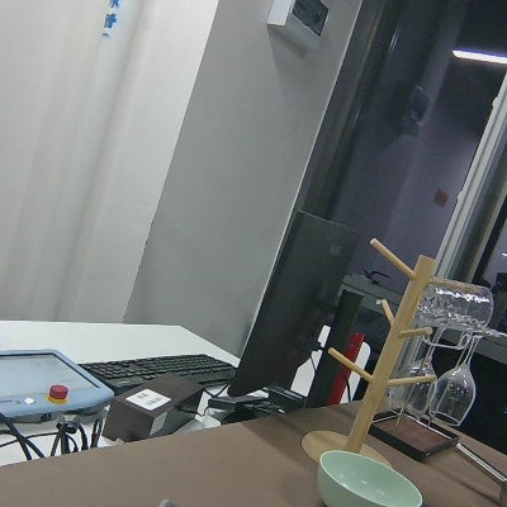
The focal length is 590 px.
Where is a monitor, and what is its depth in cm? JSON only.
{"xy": [298, 303], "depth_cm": 106.7}
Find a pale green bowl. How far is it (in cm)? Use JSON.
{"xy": [349, 472], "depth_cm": 79.3}
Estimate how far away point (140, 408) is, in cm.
95.8
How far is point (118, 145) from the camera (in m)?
2.510
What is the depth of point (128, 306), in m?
2.461
